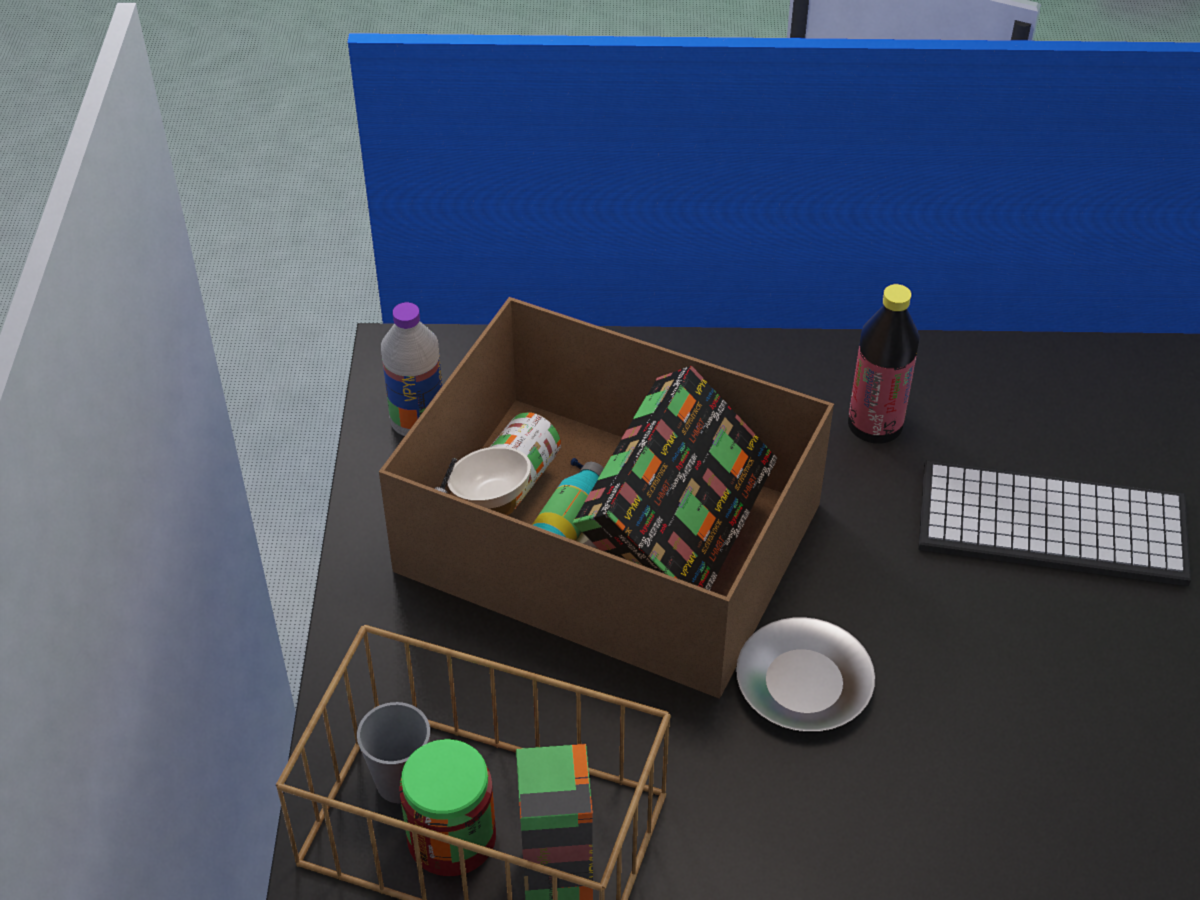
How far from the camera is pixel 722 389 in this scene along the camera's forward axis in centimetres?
198.4

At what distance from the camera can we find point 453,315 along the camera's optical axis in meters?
2.56

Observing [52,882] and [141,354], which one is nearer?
[52,882]

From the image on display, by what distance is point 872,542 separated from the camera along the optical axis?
2015mm

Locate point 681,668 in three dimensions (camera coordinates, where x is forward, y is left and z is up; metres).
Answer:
(1.863, -0.086, -0.231)

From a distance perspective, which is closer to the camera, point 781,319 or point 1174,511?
point 1174,511

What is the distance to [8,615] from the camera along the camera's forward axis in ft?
5.07

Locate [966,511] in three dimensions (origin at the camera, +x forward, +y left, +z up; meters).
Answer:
(2.024, -0.422, -0.071)

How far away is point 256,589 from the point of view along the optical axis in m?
2.61

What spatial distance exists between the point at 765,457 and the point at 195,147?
239.5cm

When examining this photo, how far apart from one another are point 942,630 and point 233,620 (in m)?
1.03

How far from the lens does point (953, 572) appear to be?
1986 millimetres

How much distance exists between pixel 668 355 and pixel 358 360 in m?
0.44

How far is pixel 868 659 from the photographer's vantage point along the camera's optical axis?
188.3 centimetres

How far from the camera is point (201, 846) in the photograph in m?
2.28

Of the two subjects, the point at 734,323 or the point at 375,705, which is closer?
the point at 375,705

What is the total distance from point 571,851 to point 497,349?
661mm

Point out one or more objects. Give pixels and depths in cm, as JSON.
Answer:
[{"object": "bottle", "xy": [409, 367], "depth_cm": 203.5}]
